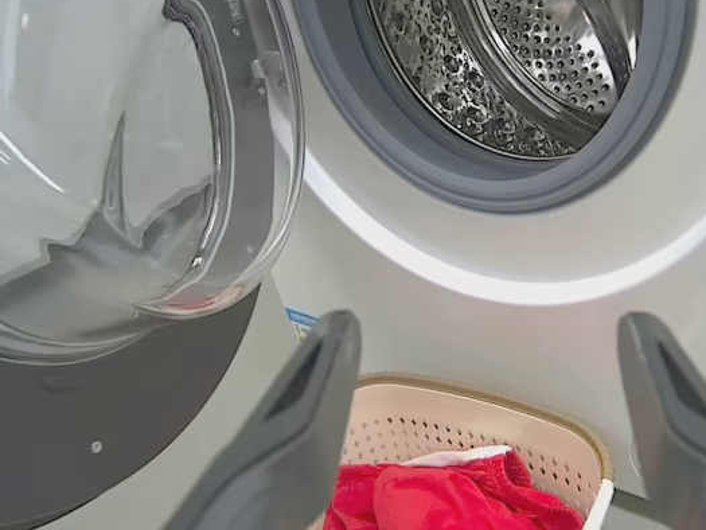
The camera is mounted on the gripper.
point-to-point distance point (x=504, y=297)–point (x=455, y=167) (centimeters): 11.7
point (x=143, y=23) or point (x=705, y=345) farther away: point (x=705, y=345)
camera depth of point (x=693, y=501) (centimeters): 7.6
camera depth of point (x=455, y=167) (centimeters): 54.5
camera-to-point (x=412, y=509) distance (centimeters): 53.4
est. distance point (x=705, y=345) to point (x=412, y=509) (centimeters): 27.1
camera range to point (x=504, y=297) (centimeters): 54.9
